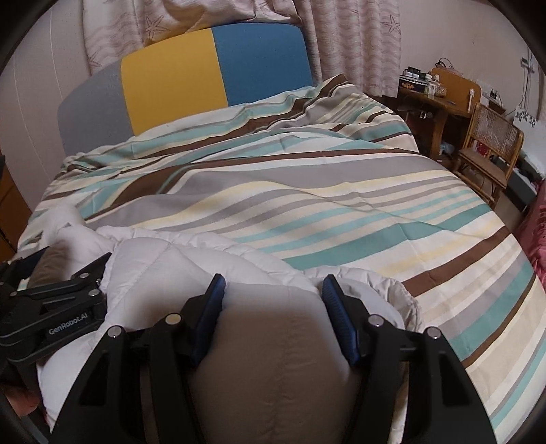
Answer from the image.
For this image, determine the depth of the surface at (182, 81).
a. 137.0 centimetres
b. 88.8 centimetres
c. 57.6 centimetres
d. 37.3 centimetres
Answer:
c
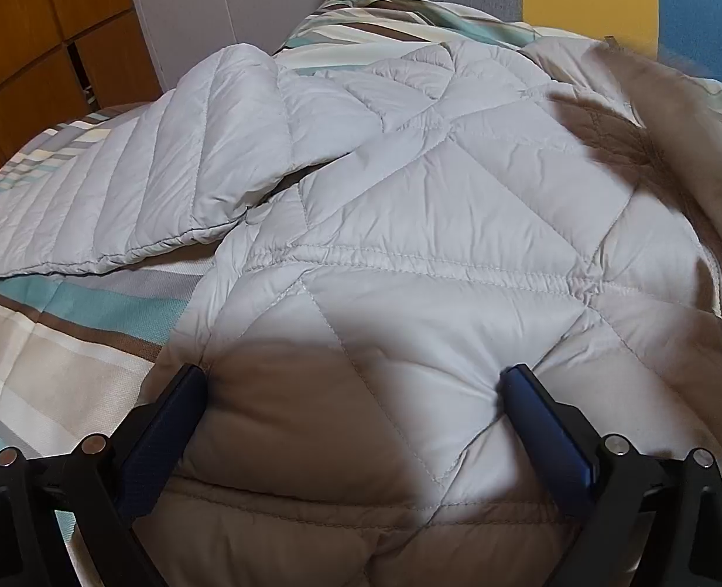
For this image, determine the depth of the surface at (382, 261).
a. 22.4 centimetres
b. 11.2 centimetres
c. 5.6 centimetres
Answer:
b
